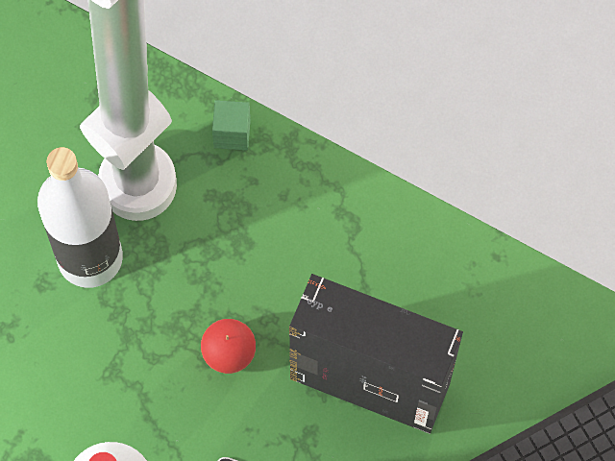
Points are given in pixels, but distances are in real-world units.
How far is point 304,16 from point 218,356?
1.33 metres

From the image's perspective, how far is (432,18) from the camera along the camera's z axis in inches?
138.89

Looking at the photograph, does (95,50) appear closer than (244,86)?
Yes

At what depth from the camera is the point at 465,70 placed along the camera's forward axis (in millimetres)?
3496

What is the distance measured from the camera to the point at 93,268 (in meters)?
2.32

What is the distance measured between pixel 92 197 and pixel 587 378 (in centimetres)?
60.2

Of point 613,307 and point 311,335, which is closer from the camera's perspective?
point 311,335

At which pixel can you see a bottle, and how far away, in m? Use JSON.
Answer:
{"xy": [79, 222], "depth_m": 2.194}

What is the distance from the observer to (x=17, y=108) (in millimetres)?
2456

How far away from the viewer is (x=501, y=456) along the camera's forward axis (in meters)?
2.30

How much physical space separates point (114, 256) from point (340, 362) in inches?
12.20

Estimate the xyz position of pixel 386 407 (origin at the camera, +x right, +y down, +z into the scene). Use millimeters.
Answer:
(88, 196, 2293)

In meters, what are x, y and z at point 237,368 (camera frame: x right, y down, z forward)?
(-0.078, 0.154, 2.313)

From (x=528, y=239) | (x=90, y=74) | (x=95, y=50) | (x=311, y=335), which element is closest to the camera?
(x=95, y=50)

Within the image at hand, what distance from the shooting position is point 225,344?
2.30 m

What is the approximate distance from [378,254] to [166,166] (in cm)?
26.4

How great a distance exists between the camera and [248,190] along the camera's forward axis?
2421mm

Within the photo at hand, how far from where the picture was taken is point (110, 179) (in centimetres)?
238.8
